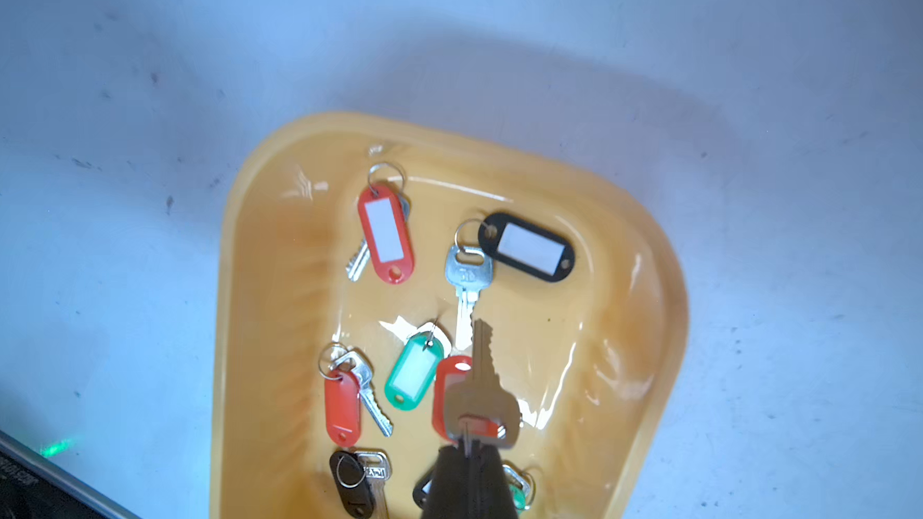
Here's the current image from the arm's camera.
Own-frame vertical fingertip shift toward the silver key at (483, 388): up
